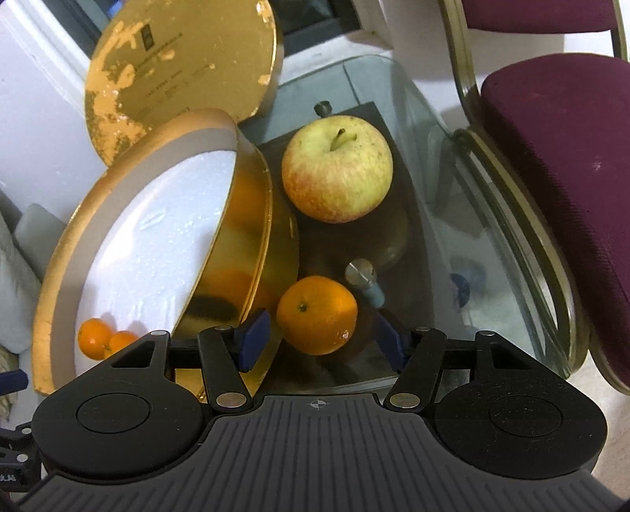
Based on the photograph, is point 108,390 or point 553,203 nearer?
point 108,390

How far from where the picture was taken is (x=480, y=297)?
174 millimetres

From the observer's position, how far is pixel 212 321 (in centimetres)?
13.4

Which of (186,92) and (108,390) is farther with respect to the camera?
(186,92)

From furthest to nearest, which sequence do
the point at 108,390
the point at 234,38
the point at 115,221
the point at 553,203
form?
the point at 115,221
the point at 234,38
the point at 553,203
the point at 108,390

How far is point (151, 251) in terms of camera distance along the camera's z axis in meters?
0.281

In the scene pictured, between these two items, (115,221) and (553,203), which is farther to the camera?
(115,221)

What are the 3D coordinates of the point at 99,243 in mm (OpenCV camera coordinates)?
(-334, -12, 349)

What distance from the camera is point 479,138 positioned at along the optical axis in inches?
10.06

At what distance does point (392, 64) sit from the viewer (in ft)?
1.194

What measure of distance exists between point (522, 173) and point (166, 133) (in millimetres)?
380

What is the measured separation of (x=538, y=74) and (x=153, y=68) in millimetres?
495

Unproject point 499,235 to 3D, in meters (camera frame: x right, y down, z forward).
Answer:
(0.133, -0.012, 0.193)

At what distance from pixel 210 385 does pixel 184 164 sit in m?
0.338

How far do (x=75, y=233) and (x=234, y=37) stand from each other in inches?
13.75

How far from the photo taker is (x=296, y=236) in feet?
0.714

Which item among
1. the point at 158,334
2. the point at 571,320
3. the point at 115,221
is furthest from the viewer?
the point at 115,221

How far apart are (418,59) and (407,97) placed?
116 mm

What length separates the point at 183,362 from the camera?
0.082m

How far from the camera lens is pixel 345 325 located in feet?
0.509

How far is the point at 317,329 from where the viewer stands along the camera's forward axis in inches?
5.96

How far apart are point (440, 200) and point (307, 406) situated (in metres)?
0.210

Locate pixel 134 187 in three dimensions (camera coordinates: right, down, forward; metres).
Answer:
(-0.262, -0.089, 0.343)
